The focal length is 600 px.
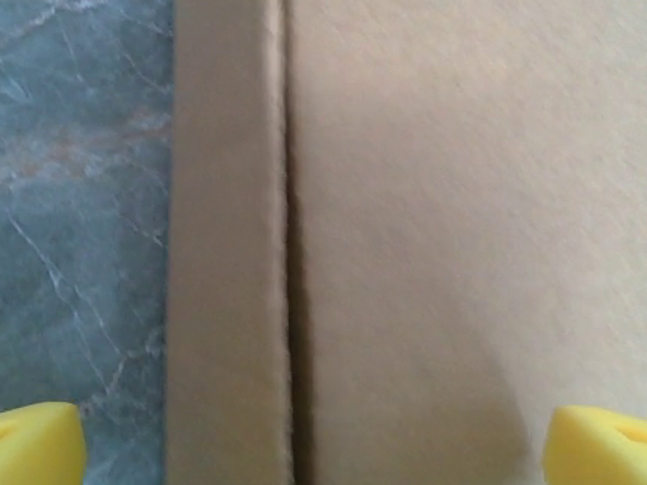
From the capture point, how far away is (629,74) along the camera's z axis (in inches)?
4.37

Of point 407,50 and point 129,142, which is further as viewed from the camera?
point 129,142

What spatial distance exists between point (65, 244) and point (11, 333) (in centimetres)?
1.9

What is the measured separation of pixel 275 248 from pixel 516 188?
4.3cm

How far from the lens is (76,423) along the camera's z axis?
0.306ft

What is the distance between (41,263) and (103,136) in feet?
0.092

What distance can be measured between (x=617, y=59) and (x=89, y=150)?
10.4 cm

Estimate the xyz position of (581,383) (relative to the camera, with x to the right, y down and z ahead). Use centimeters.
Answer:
(4.4, 2.4, 10.3)

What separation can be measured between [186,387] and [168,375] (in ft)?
0.035

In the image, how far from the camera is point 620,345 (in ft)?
0.350

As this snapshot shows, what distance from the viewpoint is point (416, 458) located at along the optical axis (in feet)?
0.297

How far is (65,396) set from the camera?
114 mm

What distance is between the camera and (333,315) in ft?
0.283

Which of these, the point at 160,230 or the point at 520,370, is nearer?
the point at 520,370

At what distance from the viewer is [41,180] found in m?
0.114

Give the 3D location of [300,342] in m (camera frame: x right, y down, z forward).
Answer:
(-0.003, 0.014, 0.084)

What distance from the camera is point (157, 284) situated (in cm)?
12.4

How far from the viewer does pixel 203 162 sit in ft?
0.339

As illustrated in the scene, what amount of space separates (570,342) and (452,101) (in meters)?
0.045

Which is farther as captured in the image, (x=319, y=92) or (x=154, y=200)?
(x=154, y=200)

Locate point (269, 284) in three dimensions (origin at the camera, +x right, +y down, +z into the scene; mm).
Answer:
(-7, 6, 81)
